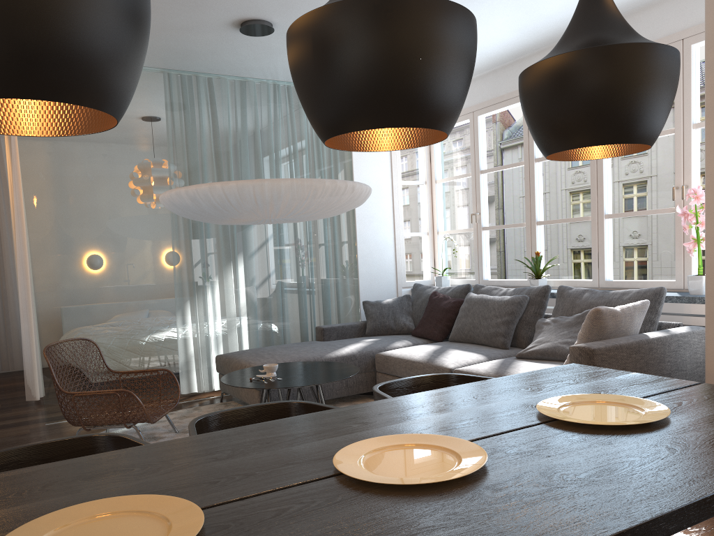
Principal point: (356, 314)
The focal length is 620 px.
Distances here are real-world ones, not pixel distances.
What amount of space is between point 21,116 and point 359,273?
16.4 feet

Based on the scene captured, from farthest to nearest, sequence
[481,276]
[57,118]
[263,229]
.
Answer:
[481,276], [263,229], [57,118]

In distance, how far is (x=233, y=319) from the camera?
548 cm

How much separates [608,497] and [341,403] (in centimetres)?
379

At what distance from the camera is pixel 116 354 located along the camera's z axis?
5.00m

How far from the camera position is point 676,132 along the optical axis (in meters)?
4.15

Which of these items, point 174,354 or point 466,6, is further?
point 174,354

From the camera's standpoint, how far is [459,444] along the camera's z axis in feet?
4.94

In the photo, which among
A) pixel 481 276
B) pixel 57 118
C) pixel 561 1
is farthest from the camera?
pixel 481 276

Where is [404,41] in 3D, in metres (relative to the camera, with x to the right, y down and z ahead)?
(0.09, -0.51, 1.15)

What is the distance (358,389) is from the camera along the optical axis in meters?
4.82

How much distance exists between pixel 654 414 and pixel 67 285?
14.4ft

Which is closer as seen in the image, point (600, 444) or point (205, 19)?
point (600, 444)

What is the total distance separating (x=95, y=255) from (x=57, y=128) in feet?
13.2

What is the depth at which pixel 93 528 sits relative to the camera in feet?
3.79

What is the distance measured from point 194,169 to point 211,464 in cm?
419

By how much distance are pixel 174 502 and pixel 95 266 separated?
162 inches

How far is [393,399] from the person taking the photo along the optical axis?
6.79ft

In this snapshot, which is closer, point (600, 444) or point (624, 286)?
point (600, 444)

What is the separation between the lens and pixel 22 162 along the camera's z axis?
4596 millimetres

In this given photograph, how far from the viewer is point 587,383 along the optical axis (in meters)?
2.16

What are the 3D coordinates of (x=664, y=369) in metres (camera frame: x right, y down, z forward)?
(1.67, 0.30, 3.36)

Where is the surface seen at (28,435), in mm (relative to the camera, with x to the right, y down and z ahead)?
(-2379, 880, 4472)
